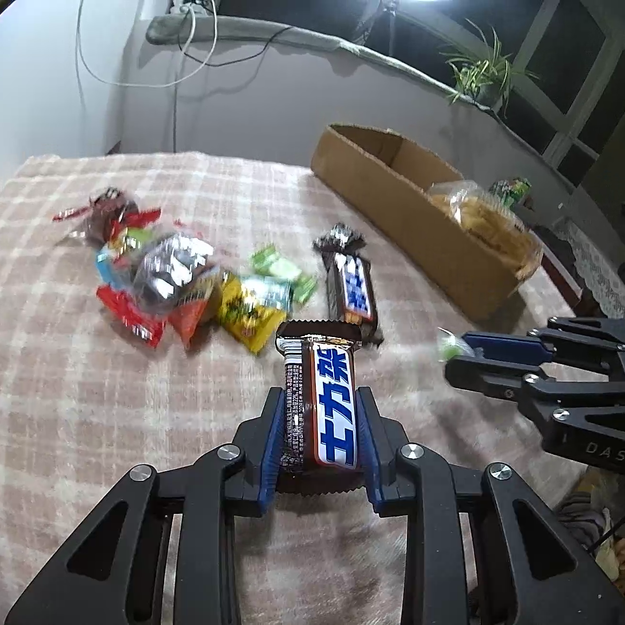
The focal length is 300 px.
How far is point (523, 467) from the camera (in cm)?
15.7
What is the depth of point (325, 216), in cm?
26.1
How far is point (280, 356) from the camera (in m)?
0.16
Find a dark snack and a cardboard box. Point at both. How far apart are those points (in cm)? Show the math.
Dark snack: pixel (319, 461), depth ≈ 8.8 cm
Cardboard box: pixel (378, 170), depth ≈ 23.6 cm
Difference in the image plane ≈ 18.6 cm
Depth difference = 23.6 - 8.8 = 14.8 cm
Straight-line distance = √(difference in the image plane² + depth difference²) = √(18.6² + 14.8²) = 23.8 cm
